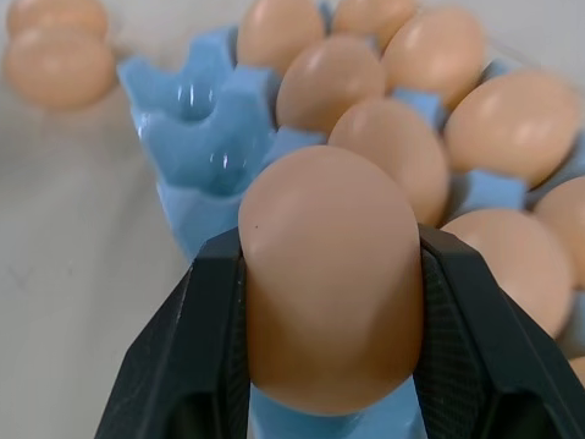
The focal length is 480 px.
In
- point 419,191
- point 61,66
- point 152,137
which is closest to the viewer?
point 419,191

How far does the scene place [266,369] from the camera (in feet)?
0.26

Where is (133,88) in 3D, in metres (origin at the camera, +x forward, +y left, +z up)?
(0.201, 0.067, 0.055)

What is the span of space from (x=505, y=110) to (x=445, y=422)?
0.12m

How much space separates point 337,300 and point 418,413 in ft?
0.18

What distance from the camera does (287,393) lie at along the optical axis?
80 millimetres

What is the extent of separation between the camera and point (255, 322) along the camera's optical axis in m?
0.08

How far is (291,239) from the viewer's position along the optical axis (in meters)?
0.08

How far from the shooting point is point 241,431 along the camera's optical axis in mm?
70

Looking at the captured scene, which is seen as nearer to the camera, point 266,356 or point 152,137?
point 266,356

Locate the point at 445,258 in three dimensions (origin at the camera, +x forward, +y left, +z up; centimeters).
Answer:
(7.4, -2.4, -0.6)

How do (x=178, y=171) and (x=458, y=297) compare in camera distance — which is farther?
(x=178, y=171)

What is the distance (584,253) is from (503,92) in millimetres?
61

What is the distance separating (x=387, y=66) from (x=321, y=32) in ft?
0.12

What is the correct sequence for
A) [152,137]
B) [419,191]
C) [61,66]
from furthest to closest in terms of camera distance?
[61,66] > [152,137] > [419,191]

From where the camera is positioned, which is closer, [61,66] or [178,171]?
[178,171]

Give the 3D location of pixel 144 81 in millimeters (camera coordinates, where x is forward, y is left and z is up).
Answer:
(206, 64, 60)

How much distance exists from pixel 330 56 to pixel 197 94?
7.2 centimetres

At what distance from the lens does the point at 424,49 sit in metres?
0.18

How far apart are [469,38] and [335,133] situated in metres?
0.08

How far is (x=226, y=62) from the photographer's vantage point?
213 millimetres

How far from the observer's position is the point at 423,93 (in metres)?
0.18

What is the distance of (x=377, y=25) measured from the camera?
0.21m
